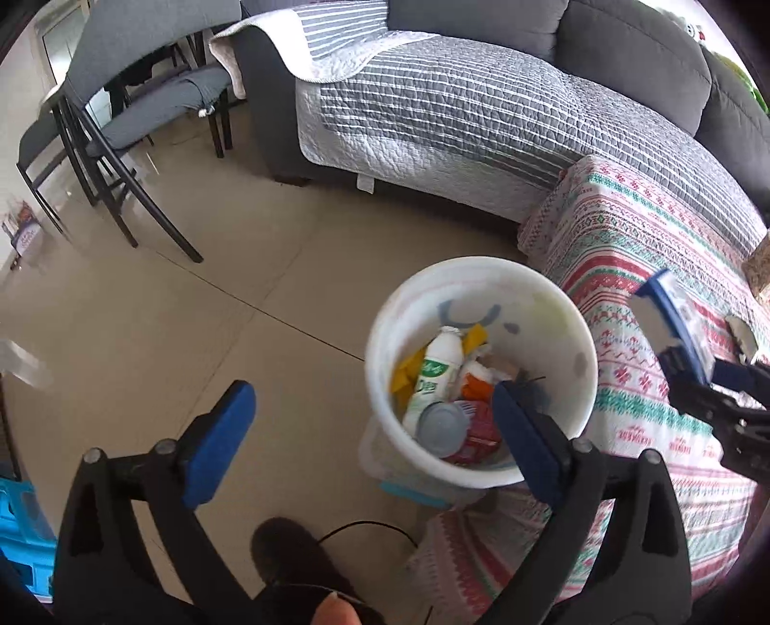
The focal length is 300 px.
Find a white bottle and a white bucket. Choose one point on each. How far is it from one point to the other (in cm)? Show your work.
White bottle: pixel (442, 363), depth ≈ 26.9 cm
White bucket: pixel (533, 324), depth ≈ 26.0 cm
Offset in the image plane ≈ 9.9 cm
Depth offset = 26.9 - 26.0 = 0.9 cm
Straight-line distance = √(offset in the image plane² + depth offset²) = √(9.9² + 0.9²) = 9.9 cm
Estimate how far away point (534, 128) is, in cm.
36.7
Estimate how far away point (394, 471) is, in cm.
31.5
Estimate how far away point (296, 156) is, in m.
0.689
